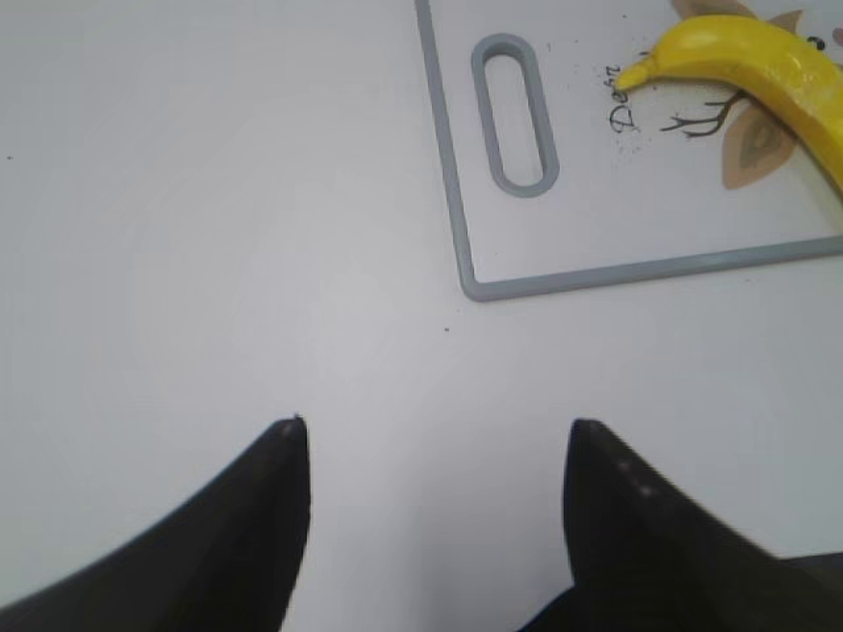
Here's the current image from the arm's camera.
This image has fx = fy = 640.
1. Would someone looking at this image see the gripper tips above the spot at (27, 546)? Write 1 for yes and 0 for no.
1
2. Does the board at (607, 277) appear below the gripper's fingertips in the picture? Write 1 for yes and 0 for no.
0
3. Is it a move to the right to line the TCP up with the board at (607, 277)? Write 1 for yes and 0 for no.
1
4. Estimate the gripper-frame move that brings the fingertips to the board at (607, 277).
right 0.098 m, down 0.043 m, forward 0.239 m
